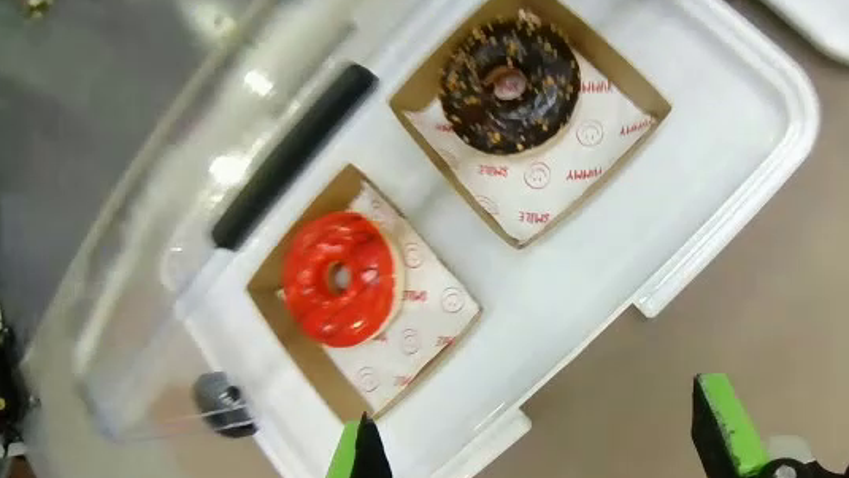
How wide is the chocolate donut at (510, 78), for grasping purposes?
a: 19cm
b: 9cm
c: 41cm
b

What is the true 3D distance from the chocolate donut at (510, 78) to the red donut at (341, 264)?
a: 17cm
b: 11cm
a

